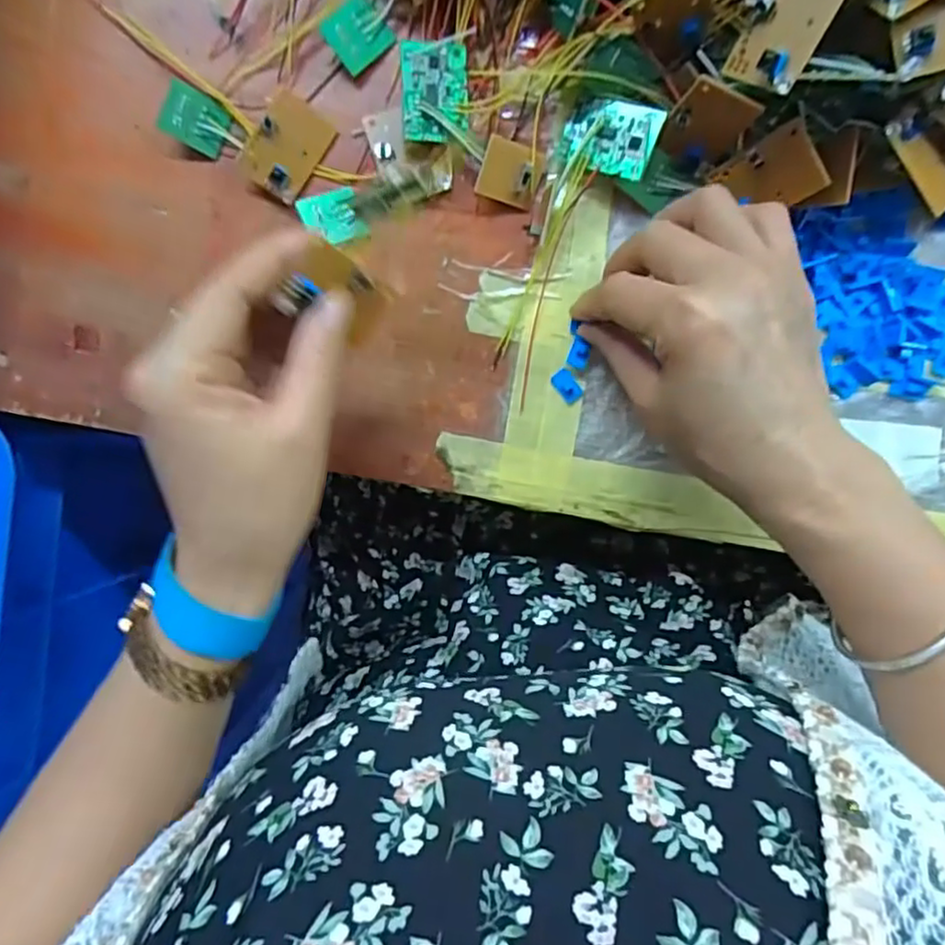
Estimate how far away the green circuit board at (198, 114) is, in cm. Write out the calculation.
Edges: (162, 102), (227, 139)
Actual span ≈ 3.6 cm
Apparent span = √((227 − 162)² + (139 − 102)²) = 75 px
Focal length ≈ 660 px
Distance = focal length × actual span ÷ apparent span = 660 × 3.6 ÷ 75 = 31.7 cm
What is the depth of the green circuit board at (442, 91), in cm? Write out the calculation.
Edges: (432, 41), (435, 144)
Actual span ≈ 4.8 cm
Apparent span = √((435 − 432)² + (144 − 41)²) = 103 px
Distance = focal length × actual span ÷ apparent span = 660 × 4.8 ÷ 103 = 30.8 cm
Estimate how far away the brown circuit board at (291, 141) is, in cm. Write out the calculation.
Edges: (311, 106), (259, 188)
Actual span ≈ 4.7 cm
Apparent span = √((311 − 259)² + (188 − 106)²) = 97 px
Distance = focal length × actual span ÷ apparent span = 660 × 4.7 ÷ 97 = 32.0 cm
